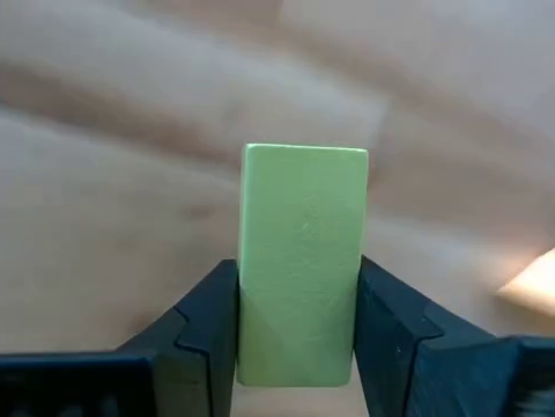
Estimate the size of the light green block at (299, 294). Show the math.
Actual size ≈ 5.8 cm
Endpoints: (295, 386), (306, 146)
Size in the image = √((306 - 295)² + (386 - 146)²) = 240 px
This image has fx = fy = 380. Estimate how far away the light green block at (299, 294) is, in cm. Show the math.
Depth = focal length × actual size / size in the image = 380 × 5.8 / 240 = 9.2 cm
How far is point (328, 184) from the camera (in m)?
0.089
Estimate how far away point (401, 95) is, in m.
0.153
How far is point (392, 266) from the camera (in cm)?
16.2
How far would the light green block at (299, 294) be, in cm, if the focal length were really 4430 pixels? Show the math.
Depth = focal length × actual size / size in the image = 4430 × 5.8 / 240 = 107.1 cm
